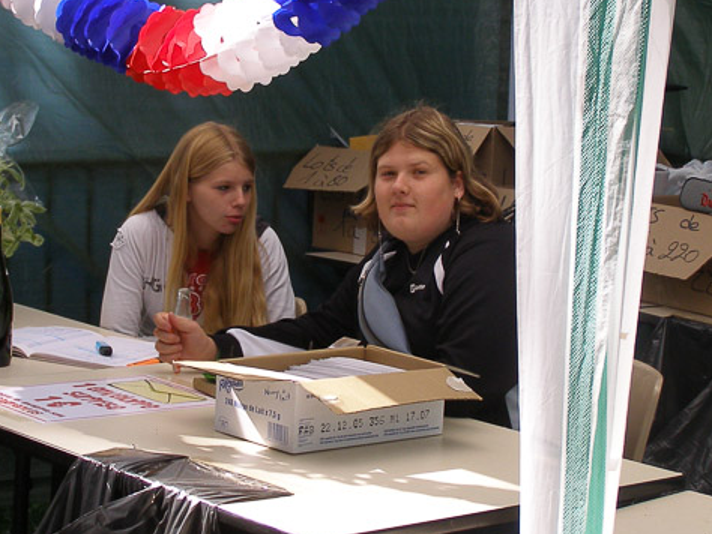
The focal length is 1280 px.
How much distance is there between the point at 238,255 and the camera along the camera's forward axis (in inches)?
135

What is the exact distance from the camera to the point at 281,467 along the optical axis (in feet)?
6.50

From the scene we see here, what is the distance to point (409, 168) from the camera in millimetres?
2779

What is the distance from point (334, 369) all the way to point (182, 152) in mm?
1330

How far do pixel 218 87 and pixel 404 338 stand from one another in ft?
2.18

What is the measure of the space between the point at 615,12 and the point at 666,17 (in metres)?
0.09

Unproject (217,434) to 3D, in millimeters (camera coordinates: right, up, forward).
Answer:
(-236, -284, 2183)

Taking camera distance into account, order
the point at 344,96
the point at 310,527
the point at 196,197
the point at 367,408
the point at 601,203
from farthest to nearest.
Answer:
the point at 344,96 → the point at 196,197 → the point at 367,408 → the point at 310,527 → the point at 601,203

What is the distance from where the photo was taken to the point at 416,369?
228 cm

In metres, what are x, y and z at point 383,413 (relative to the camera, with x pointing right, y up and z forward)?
(0.05, -0.24, 2.15)

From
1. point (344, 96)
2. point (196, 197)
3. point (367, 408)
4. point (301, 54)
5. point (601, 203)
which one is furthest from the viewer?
point (344, 96)

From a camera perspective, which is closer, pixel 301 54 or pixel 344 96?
pixel 301 54

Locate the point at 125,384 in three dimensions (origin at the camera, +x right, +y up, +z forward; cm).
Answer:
(-46, -23, 254)

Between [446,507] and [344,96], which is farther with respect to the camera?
[344,96]

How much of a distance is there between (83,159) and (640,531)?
308 centimetres

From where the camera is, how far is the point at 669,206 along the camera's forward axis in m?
3.99

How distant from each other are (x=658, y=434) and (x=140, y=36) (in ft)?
6.28

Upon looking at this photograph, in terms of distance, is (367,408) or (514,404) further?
(514,404)

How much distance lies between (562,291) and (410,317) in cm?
141

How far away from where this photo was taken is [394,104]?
203 inches

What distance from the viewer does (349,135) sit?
16.7ft

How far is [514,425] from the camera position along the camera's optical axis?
2.60 meters

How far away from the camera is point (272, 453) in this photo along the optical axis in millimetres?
2067
